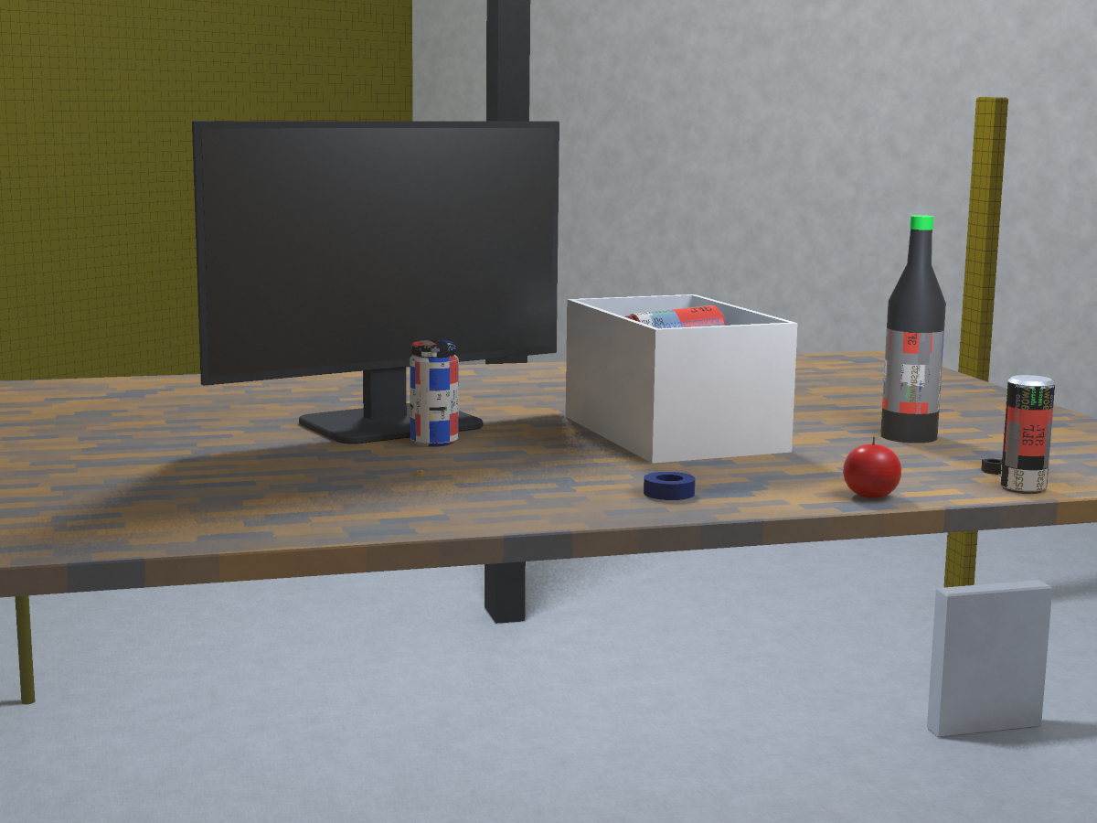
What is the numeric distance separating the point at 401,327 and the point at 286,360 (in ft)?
0.570

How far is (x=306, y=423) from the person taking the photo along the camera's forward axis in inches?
83.24

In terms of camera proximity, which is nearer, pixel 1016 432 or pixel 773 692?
pixel 1016 432

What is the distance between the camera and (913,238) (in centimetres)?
204.3

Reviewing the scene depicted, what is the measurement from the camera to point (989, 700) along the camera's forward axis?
10.471 feet

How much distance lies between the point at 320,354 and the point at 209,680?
5.259ft

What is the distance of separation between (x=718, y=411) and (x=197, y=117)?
4.229m

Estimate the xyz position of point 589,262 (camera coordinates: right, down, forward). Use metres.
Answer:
(0.166, -0.607, 6.285)

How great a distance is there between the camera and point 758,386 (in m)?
1.972

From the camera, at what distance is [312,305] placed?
2042 mm

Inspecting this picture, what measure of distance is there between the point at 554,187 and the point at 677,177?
3841mm

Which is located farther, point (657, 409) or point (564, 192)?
point (564, 192)

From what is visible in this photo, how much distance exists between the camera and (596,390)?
2.097 meters

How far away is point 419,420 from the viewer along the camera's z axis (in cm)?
200.8

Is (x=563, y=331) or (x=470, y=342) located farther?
(x=563, y=331)

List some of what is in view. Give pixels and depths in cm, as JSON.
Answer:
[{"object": "nut", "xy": [992, 465], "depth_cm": 190.2}]

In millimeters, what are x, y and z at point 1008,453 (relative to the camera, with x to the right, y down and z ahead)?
(542, 49, 1811)

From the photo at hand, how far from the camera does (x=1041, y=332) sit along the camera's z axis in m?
5.229
